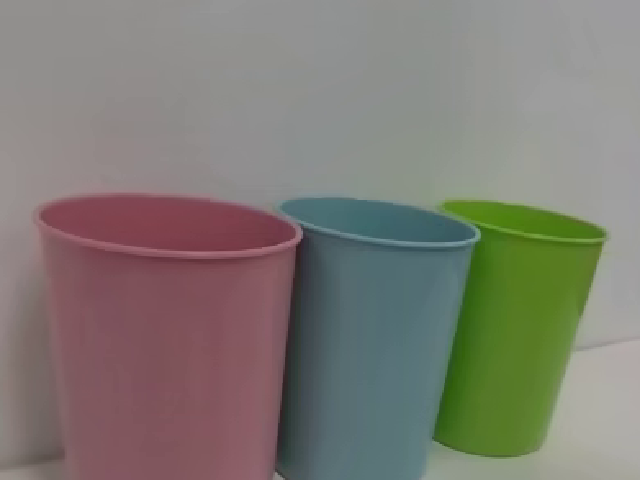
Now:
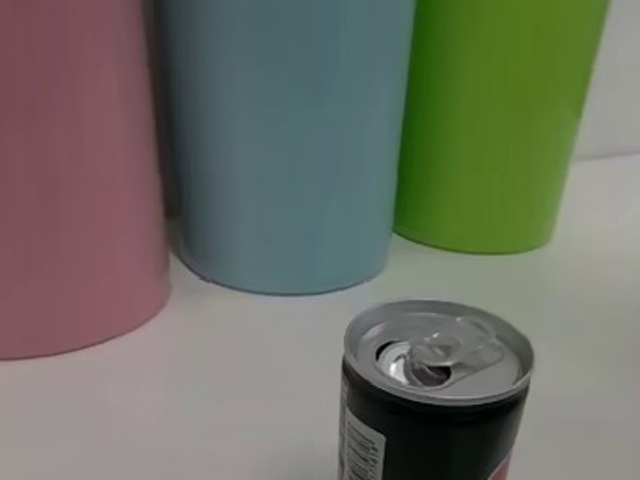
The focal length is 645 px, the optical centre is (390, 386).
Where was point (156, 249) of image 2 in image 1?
[271, 471]
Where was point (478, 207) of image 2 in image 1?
[495, 423]
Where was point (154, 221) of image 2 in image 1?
[273, 452]
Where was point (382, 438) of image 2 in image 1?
out of view
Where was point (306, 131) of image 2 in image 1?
[387, 392]
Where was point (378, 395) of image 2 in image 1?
out of view
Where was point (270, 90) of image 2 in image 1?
[366, 368]
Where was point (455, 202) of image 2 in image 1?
[477, 419]
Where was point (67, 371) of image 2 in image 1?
out of view
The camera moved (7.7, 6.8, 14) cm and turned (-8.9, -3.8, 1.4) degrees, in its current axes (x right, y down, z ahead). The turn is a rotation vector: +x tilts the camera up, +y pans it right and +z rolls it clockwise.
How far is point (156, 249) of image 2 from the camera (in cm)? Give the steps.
Same point in image 1: (271, 471)
Lens distortion: small
Without the rotation = (271, 471) rotated by (8.9, 3.8, -1.4) degrees = (317, 372)
Disparity in x = 317 - 156 = 161 px
Pixels from centre = 317 - 390 = -73 px
Depth = (focal length * move right - pixels from centre * move ahead) / disparity = (645 * 7.7 - (-73) * 14) / 161 = (4966.5 - (-1022)) / 161 = 5988.5 / 161 = 37.2 cm
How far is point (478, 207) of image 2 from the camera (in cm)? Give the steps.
Same point in image 1: (495, 423)
Lens distortion: small
Without the rotation = (495, 423) rotated by (8.9, 3.8, -1.4) degrees = (540, 319)
Disparity in y = 319 - 207 = 112 px
Pixels from centre = 319 - 386 = -67 px
Depth = (focal length * move down - pixels from centre * move ahead) / disparity = (645 * 6.8 - (-67) * 14) / 112 = (4386 - (-938)) / 112 = 5324 / 112 = 47.5 cm
